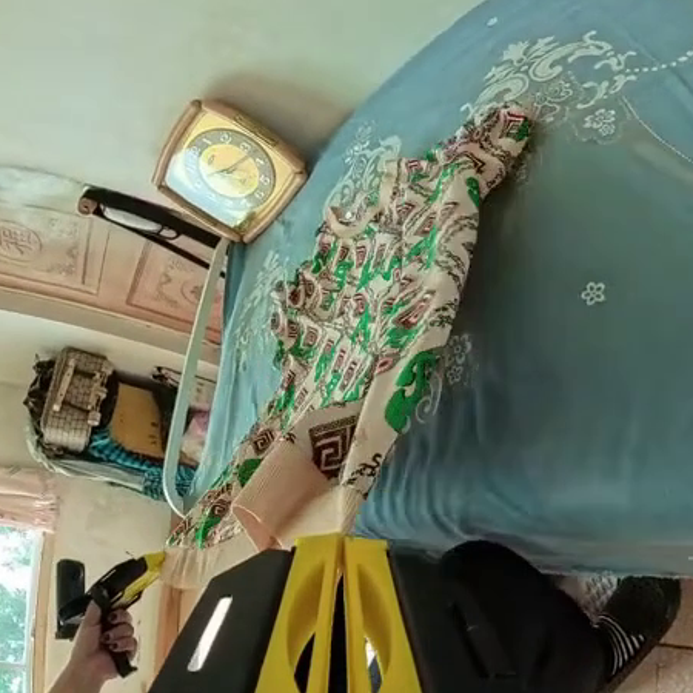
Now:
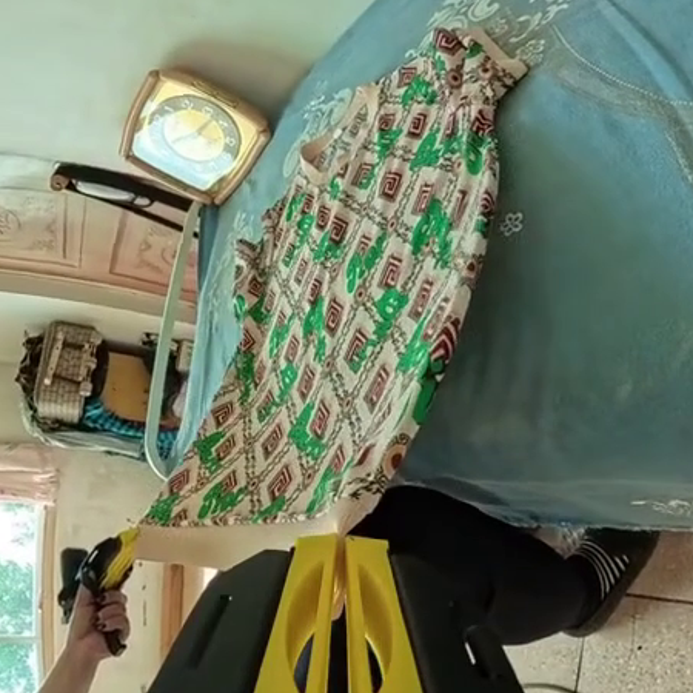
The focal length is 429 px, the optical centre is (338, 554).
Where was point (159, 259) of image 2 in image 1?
[178, 294]
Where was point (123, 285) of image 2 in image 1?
[139, 317]
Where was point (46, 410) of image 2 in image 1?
[53, 436]
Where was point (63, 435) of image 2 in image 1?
[67, 462]
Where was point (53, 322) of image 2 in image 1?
[65, 348]
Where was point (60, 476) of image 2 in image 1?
[61, 504]
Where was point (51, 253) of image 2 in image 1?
[70, 278]
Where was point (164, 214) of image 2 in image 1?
[189, 249]
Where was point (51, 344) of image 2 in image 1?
[62, 370]
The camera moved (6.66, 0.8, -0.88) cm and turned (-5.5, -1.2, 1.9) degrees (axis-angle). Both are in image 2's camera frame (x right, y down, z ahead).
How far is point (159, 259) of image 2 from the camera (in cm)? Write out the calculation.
In image 1: (178, 294)
Lens distortion: too large to triangulate
Depth by eye ≈ 155.8 cm
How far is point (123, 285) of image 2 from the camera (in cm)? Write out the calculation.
In image 1: (139, 317)
Lens distortion: too large to triangulate
Depth by eye ≈ 178.0 cm
